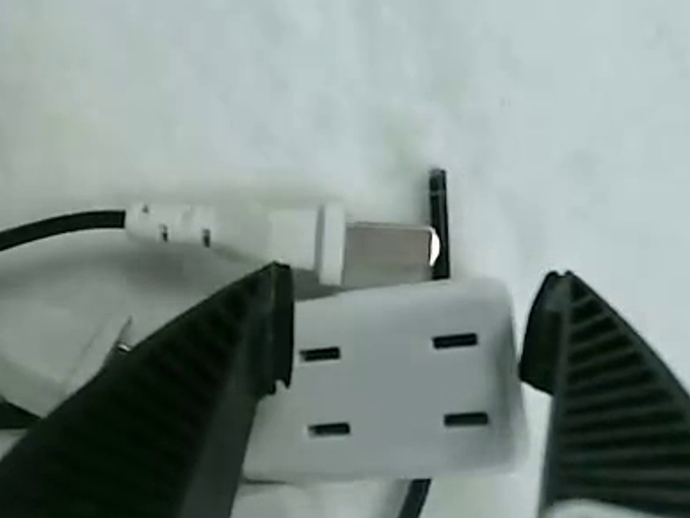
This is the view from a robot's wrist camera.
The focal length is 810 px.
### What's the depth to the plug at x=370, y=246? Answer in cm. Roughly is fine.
14 cm

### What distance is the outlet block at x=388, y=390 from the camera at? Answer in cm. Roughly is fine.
13 cm

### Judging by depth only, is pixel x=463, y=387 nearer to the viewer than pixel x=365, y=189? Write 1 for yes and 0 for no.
1

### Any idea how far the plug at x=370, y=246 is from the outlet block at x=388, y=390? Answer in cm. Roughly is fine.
3 cm

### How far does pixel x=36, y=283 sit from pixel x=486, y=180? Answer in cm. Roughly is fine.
9 cm

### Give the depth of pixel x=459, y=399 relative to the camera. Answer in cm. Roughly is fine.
13 cm

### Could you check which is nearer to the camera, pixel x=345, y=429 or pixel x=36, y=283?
pixel x=345, y=429

